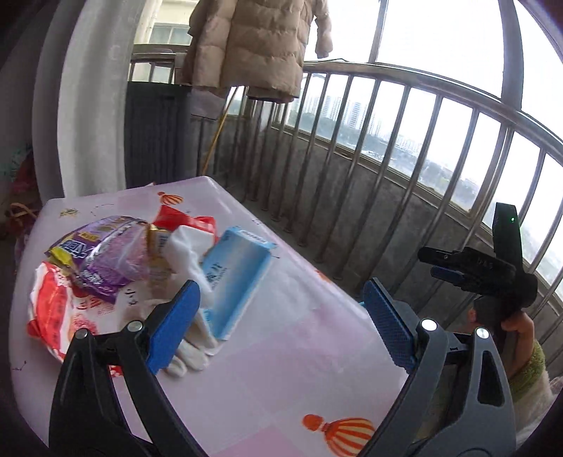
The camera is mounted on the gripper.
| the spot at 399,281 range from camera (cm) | 77.6 |
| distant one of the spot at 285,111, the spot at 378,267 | spot at 285,111 |
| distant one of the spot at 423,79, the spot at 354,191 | spot at 354,191 |
